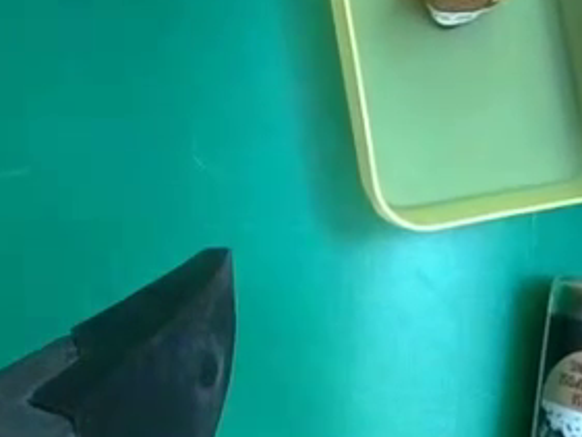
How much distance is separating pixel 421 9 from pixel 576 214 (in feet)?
0.41

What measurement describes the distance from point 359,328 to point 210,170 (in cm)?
9.7

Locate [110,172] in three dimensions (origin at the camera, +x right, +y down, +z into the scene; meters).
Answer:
(-0.077, -0.020, 0.302)

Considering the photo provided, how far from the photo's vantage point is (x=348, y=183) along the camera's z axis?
0.31 meters

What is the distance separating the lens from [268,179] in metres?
0.30

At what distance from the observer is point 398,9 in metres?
0.31

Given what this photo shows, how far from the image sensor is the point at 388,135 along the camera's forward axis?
305mm

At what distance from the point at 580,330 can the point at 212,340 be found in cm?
21.2

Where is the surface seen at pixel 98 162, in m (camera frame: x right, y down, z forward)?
(-0.083, -0.025, 0.302)

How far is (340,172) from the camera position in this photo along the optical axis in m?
0.31

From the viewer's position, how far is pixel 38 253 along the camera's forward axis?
29.9 centimetres

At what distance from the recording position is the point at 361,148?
0.902 ft

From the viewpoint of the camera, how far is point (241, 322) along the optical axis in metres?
0.30

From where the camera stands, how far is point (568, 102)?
30.9cm

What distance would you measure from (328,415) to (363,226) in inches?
3.32

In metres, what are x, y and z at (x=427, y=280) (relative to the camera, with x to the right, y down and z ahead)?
(0.064, 0.028, 0.307)

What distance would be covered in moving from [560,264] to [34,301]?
23.6cm

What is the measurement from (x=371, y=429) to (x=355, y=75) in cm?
15.6
